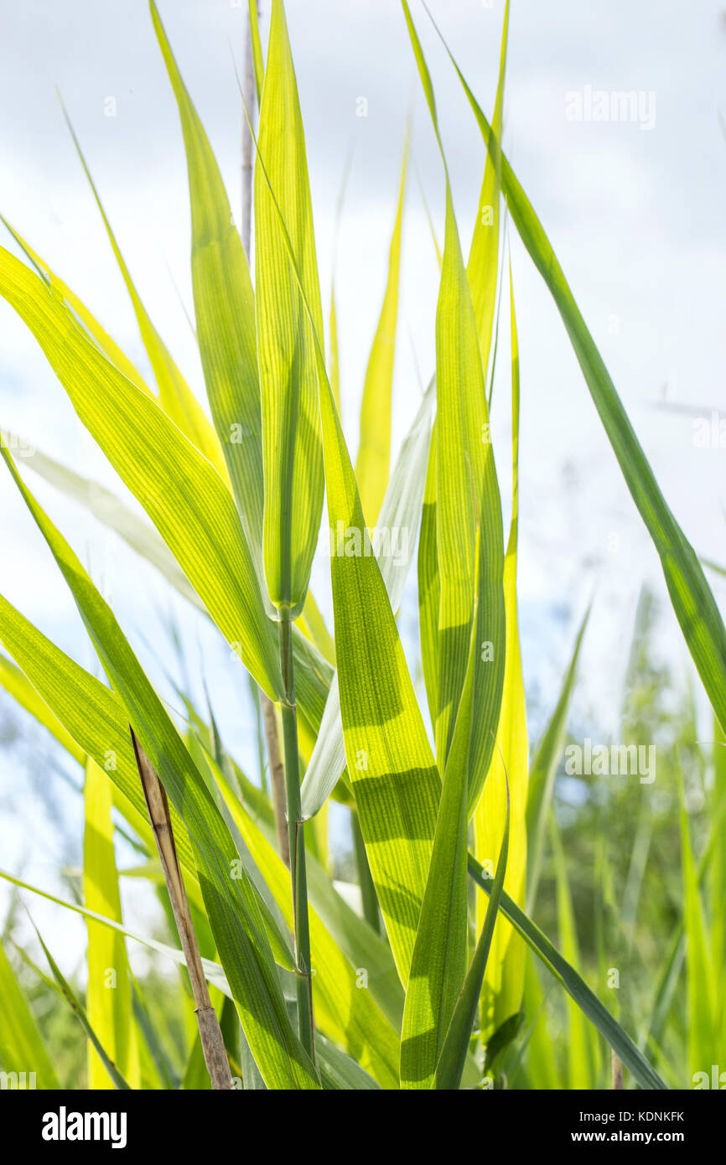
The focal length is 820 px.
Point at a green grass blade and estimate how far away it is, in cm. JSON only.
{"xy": [374, 690], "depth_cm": 33.9}
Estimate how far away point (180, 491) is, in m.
0.351
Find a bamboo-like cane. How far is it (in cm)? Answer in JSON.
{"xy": [182, 920], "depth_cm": 33.0}
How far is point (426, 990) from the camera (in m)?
0.333
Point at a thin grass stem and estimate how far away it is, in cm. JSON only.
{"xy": [298, 839], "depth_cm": 34.3}
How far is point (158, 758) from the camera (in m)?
0.323
